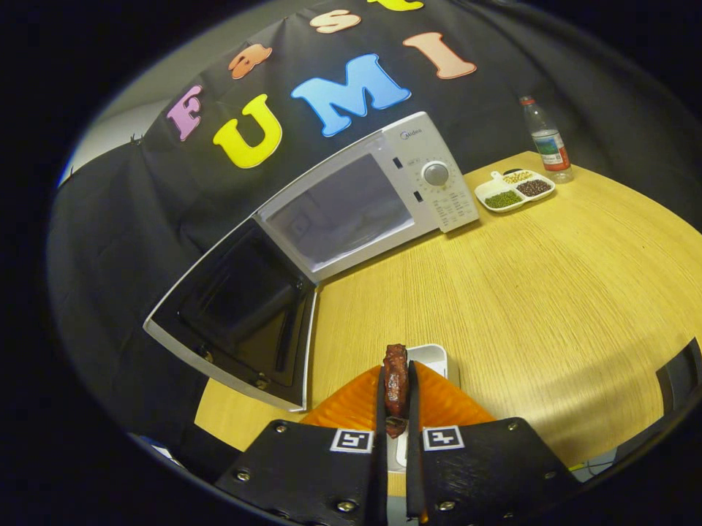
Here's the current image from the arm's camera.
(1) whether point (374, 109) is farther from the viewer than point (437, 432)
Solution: yep
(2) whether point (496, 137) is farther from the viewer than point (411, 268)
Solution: yep
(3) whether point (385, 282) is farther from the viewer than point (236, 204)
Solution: nope
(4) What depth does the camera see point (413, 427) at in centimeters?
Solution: 6.8 cm
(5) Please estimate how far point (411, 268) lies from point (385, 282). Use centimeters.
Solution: 5.4 cm
